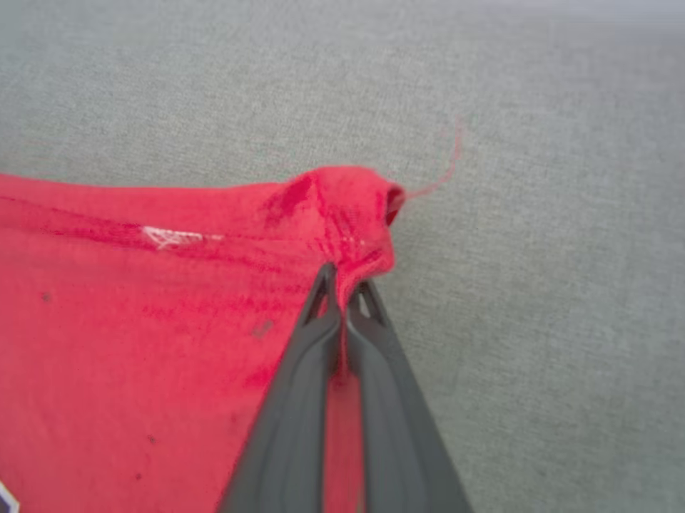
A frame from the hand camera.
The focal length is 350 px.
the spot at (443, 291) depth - 18 centimeters.
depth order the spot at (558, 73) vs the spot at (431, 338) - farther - The spot at (558, 73).
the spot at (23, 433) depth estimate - 15 centimeters.
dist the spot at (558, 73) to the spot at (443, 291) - 16 centimeters.
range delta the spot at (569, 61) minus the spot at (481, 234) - 3 centimeters.
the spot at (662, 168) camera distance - 18 centimeters.
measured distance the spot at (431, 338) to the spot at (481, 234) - 6 centimeters.
